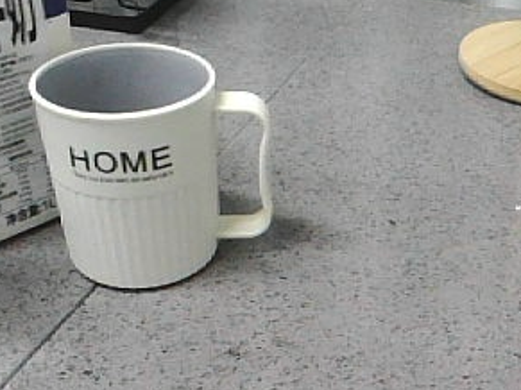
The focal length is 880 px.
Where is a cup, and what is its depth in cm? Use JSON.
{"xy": [144, 135], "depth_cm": 38.0}
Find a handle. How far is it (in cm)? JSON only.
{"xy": [251, 224], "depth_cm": 45.5}
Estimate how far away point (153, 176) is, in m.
0.394
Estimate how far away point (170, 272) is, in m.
0.430
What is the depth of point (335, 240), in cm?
47.0
